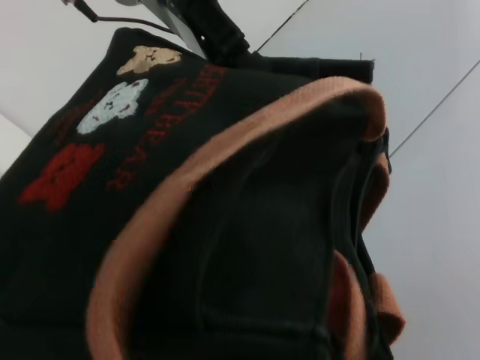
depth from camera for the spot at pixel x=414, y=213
About 23.5in
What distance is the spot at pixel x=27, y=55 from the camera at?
About 29.3in
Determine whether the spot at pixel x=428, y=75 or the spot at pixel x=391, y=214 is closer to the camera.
The spot at pixel x=391, y=214
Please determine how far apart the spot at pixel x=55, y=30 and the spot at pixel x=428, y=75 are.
About 23.6in
